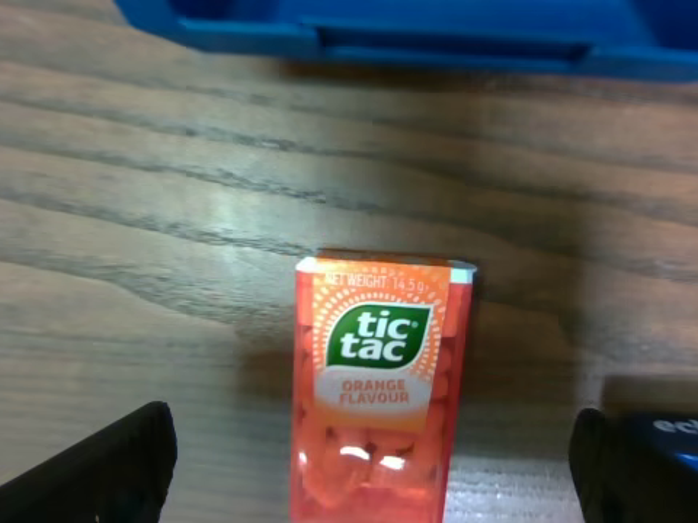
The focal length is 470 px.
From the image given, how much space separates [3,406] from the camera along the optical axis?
0.401ft

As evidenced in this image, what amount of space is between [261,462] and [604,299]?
0.095 meters

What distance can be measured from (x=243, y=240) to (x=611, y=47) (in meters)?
0.084

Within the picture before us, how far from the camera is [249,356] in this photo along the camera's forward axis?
0.118 metres

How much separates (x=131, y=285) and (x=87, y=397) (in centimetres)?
3.2

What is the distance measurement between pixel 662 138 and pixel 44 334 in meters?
0.156

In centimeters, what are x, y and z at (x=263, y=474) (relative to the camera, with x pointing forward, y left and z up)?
(12.1, 2.2, -5.5)

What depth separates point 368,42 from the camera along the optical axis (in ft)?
0.270

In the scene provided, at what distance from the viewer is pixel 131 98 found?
111mm

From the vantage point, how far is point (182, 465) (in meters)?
0.122

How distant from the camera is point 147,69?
110 millimetres

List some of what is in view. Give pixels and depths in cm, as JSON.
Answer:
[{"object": "orange box", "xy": [384, 349], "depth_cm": 9.9}]

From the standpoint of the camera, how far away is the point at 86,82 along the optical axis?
111 mm

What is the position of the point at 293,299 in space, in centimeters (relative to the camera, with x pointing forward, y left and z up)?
(11.6, 1.4, -0.9)

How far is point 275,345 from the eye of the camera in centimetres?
11.7
